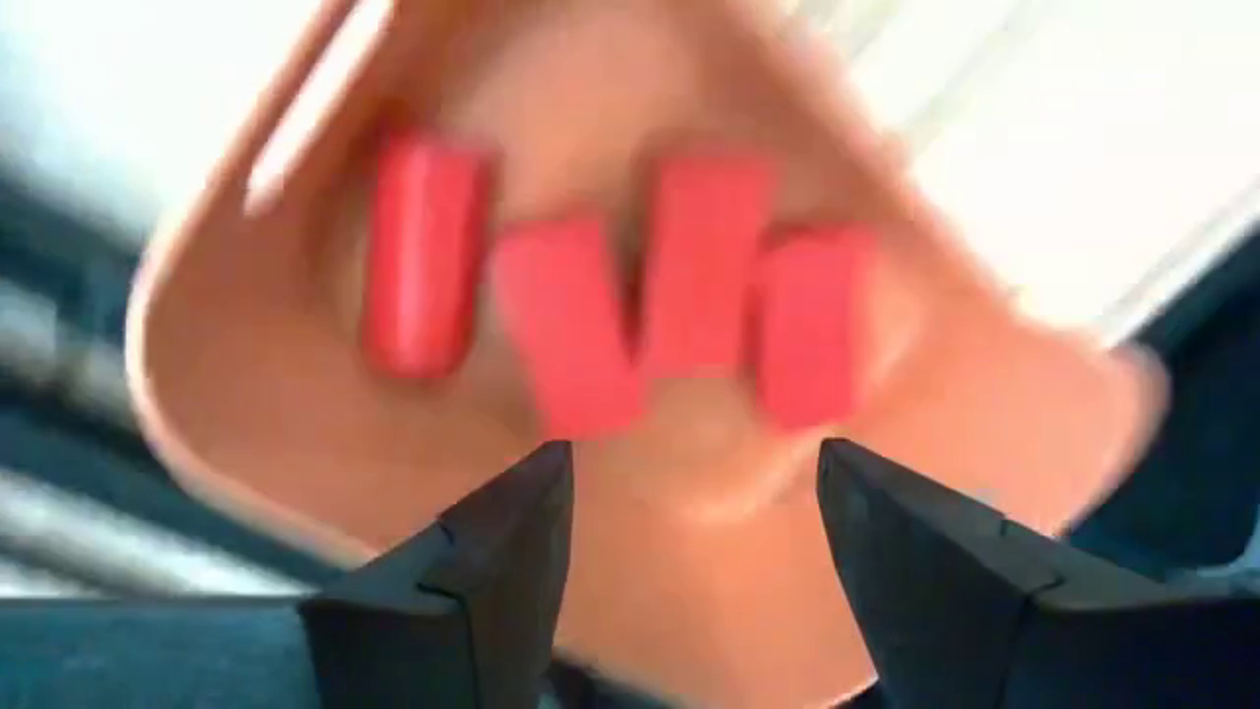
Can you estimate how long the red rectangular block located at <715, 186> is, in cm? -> 6.2
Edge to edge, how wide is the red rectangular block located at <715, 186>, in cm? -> 2.9
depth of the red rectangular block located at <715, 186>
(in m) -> 0.164
